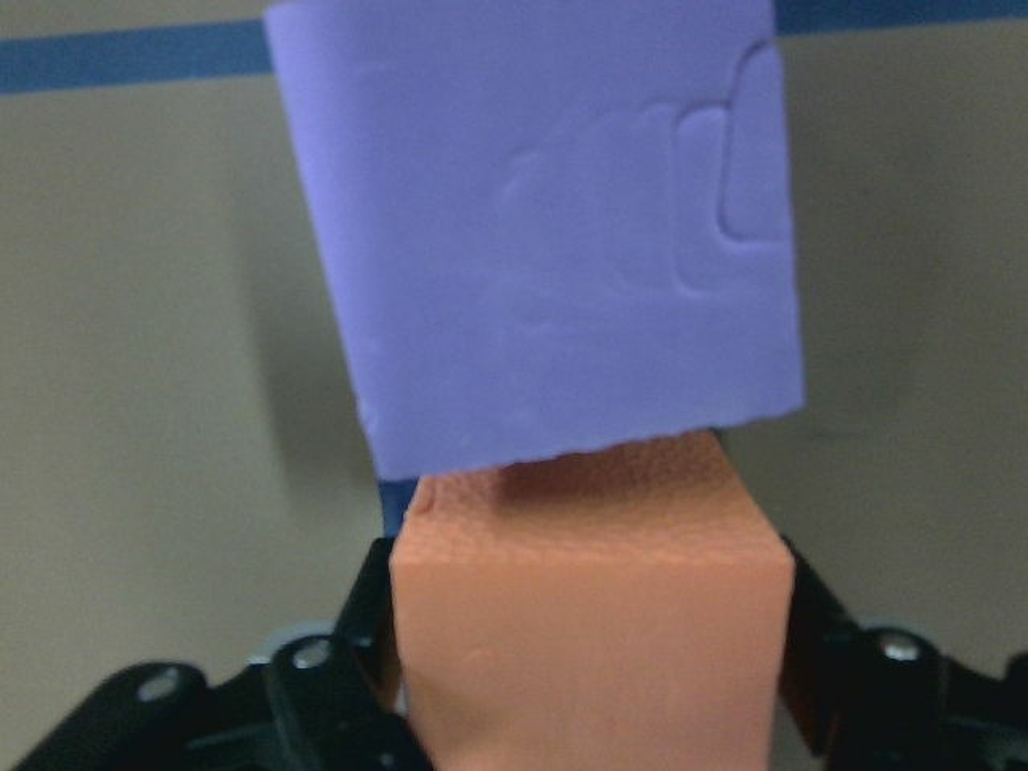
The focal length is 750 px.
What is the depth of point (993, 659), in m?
0.175
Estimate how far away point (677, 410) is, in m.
0.097
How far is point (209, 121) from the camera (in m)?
0.147
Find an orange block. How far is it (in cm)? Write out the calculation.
Location: (587, 644)
Edge pixels: (394, 601), (789, 601)
Size in the image = 789 - 394 = 395 px
Actual size: about 5.7 cm
Distance = focal length * actual size / size in the image = 750 * 5.7 / 395 = 10.8 cm
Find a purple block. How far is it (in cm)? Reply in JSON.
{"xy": [538, 241], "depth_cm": 9.2}
